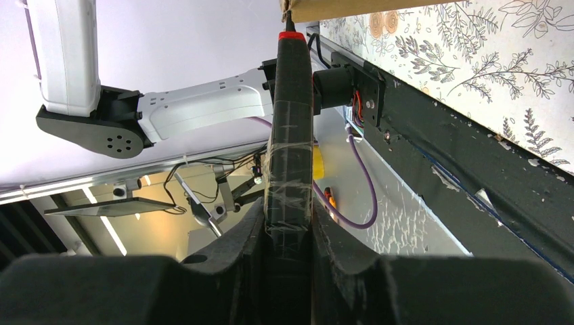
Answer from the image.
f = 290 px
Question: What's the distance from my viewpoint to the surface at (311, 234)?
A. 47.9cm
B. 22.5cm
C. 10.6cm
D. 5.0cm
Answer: C

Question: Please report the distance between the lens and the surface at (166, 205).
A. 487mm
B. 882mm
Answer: B

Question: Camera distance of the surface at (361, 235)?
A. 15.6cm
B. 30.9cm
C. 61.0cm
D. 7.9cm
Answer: C

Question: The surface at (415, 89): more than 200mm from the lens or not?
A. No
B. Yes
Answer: B

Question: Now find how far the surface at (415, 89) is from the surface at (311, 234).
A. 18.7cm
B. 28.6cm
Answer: B

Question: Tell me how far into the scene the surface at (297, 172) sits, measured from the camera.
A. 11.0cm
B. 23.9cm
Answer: A

